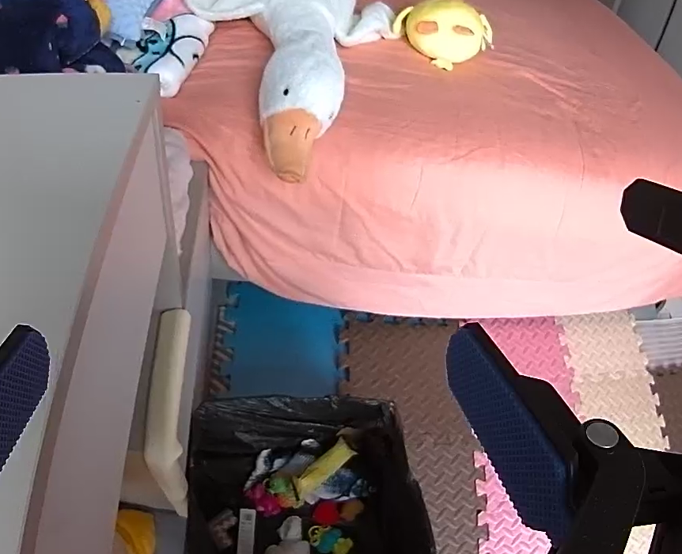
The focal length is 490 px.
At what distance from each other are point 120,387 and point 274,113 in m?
0.508

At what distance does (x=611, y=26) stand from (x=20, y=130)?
6.050 feet

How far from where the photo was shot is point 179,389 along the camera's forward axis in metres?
0.521

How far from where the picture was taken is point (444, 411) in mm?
1008

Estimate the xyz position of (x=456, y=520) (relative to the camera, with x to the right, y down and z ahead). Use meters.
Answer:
(0.245, 0.483, 0.868)

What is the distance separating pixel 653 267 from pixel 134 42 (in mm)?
1255

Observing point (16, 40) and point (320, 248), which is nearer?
point (16, 40)

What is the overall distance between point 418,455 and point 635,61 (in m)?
1.311

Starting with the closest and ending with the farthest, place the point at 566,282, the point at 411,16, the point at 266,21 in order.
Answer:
the point at 266,21, the point at 411,16, the point at 566,282

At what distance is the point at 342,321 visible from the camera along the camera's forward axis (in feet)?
3.653

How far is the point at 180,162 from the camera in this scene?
658 mm

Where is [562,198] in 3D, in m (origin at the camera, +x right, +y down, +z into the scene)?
(0.434, -0.135, 0.870)

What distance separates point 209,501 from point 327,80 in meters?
0.729

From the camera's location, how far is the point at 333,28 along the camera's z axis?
0.856 metres

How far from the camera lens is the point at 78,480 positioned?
21.0cm

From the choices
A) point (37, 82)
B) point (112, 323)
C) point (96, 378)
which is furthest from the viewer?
point (37, 82)

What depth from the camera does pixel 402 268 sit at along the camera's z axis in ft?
3.143

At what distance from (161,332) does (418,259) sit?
541 millimetres

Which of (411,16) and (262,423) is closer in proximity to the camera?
(262,423)

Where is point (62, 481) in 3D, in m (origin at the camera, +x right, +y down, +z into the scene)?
(-0.121, 0.100, 0.184)

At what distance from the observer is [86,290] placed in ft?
0.720

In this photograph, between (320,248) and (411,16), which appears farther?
(411,16)

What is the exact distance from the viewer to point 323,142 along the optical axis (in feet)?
2.499
